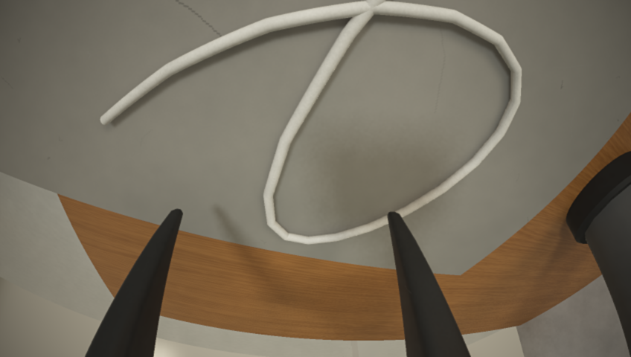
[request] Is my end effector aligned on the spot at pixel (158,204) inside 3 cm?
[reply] Nope.
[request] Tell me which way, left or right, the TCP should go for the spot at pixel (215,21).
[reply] Left.
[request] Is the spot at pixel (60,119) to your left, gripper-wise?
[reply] Yep.
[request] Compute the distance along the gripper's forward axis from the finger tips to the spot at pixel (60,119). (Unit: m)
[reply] 0.021 m.
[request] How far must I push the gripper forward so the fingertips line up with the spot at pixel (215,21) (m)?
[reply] 0.021 m.
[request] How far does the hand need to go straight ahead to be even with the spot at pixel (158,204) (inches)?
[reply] 0.9 in.
